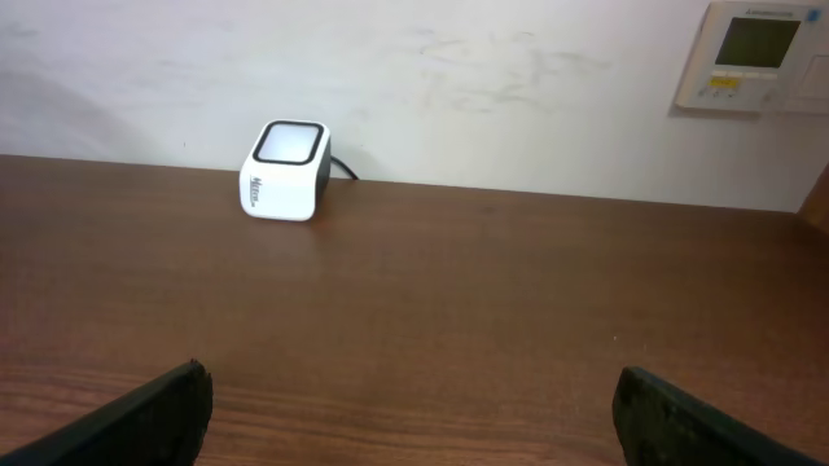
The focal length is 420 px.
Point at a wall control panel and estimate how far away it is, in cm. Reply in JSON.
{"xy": [754, 55], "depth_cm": 54.7}
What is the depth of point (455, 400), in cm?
29.5
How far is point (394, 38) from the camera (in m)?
0.55
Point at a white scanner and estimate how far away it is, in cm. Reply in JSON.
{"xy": [286, 168], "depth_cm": 48.7}
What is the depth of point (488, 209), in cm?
57.2
